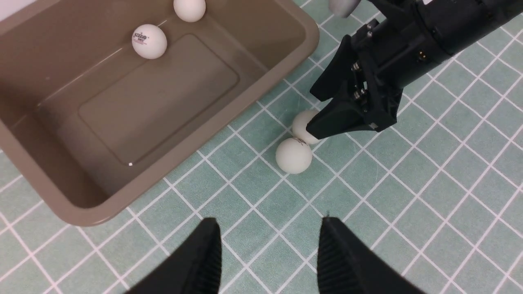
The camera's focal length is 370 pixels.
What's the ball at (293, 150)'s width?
3.8 cm
